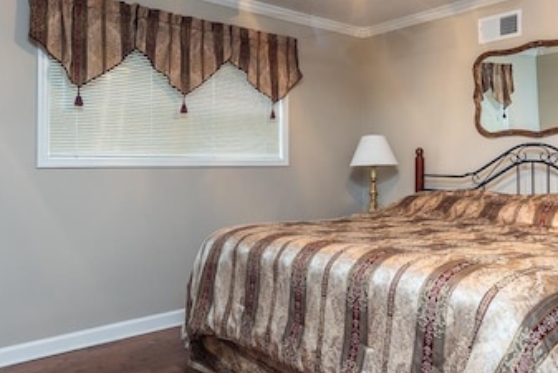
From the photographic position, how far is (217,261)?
2.81 metres

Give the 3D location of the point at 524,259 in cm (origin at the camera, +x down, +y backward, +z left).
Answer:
(29, -200, -96)

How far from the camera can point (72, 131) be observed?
3398 millimetres

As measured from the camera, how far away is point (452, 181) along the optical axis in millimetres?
4182

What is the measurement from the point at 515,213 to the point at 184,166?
228 cm

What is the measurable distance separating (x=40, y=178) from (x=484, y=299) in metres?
2.70

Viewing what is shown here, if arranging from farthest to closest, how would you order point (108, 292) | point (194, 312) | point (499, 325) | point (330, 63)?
point (330, 63) → point (108, 292) → point (194, 312) → point (499, 325)

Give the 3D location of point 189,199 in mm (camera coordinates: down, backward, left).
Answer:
(93, -3876, 638)

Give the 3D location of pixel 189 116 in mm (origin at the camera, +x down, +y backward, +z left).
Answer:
(-511, -3883, 643)

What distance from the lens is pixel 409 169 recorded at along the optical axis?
15.0 ft

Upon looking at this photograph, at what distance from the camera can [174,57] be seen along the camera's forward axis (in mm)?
3712

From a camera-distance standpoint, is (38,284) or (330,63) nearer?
(38,284)

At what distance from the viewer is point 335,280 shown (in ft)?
6.94

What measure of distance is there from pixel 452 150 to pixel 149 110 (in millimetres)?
2375

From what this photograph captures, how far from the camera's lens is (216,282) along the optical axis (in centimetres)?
277

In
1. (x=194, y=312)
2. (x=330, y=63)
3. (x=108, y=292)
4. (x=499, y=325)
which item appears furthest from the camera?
(x=330, y=63)

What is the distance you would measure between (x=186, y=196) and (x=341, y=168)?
1.57 m

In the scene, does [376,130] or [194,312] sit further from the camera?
[376,130]

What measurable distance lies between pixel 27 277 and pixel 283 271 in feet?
5.76

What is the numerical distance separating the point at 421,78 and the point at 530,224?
5.90 ft

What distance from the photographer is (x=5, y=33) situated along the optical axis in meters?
3.13

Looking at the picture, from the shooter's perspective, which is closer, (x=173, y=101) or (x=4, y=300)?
(x=4, y=300)

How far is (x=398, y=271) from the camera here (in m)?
1.92
